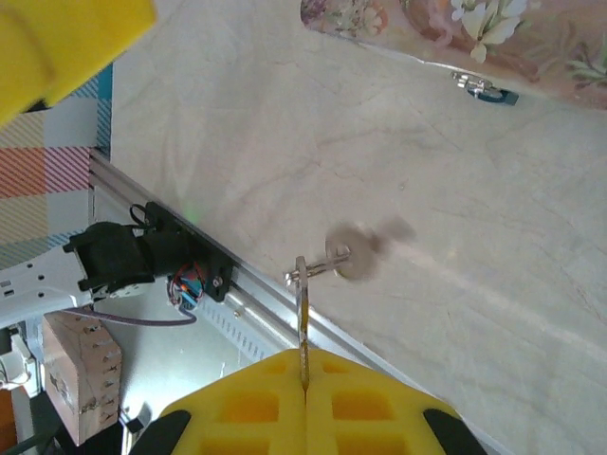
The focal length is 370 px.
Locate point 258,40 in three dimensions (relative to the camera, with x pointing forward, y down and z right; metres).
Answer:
(0.385, -0.196, -0.042)

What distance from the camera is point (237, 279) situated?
48.0cm

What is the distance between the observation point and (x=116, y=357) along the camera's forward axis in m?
0.745

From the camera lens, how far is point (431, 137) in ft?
0.961

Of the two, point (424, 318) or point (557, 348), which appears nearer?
point (557, 348)

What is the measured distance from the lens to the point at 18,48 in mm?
84

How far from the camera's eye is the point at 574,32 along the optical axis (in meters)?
0.162

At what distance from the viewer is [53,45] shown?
0.087 meters

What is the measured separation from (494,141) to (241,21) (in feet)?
0.946

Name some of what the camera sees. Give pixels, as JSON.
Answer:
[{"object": "key", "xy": [303, 303]}]

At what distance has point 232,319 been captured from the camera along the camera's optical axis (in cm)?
50.0

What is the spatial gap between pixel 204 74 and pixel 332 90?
0.190 m

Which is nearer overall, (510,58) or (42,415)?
(510,58)

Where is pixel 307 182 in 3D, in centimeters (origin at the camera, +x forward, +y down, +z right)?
(37.9, -4.7, 0.9)

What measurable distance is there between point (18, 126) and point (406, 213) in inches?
24.44

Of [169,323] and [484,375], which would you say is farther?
[169,323]

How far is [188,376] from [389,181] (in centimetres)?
47.6

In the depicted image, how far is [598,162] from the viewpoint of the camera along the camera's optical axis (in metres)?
0.230
